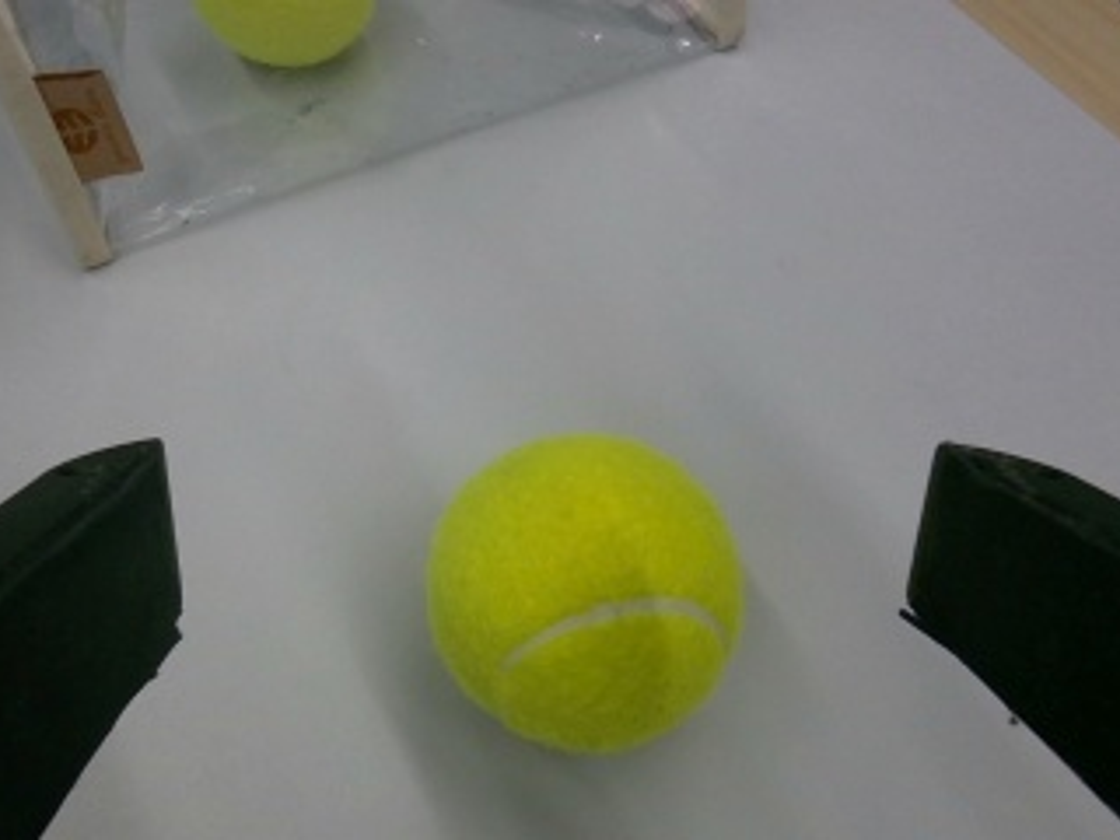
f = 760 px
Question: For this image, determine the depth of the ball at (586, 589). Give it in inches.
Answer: 5.3 in

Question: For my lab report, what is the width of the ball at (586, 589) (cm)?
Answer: 6.3 cm

